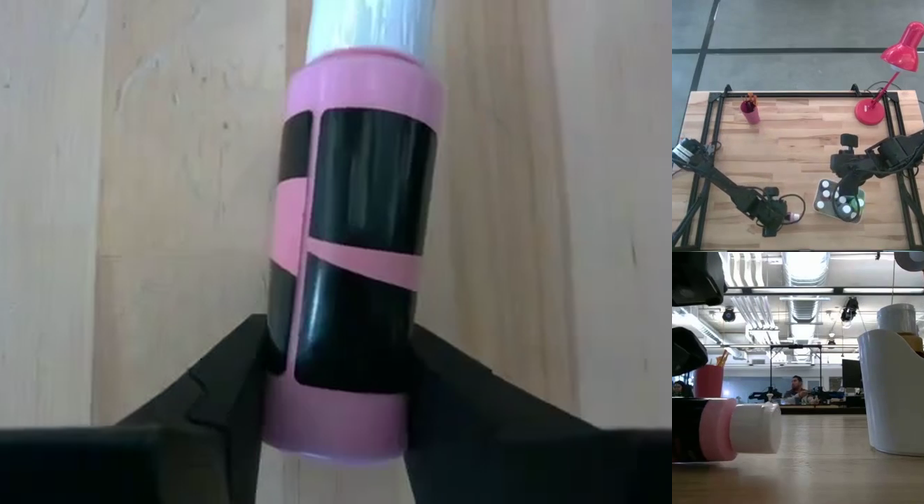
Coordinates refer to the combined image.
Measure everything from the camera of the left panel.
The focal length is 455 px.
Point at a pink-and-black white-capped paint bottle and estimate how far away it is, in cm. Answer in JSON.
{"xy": [356, 252], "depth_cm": 8.3}
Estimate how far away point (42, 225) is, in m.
0.11
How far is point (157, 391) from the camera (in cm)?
10.7
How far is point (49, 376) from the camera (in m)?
0.10
